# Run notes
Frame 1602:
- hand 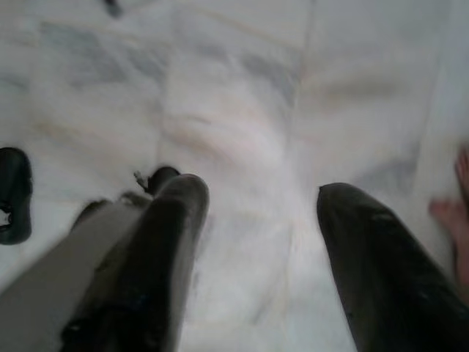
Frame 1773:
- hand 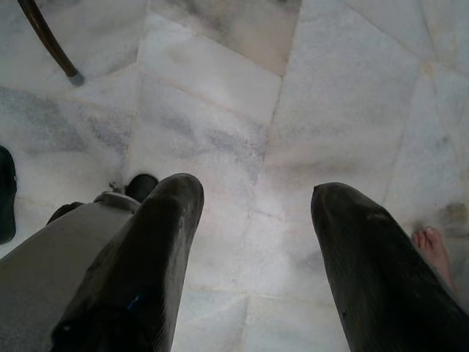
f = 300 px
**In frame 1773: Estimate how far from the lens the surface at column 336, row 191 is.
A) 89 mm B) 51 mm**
A

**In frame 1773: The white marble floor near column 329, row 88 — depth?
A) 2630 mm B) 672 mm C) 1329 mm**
B

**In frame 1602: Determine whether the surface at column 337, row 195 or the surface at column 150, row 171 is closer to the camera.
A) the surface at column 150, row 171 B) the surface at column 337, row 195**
B

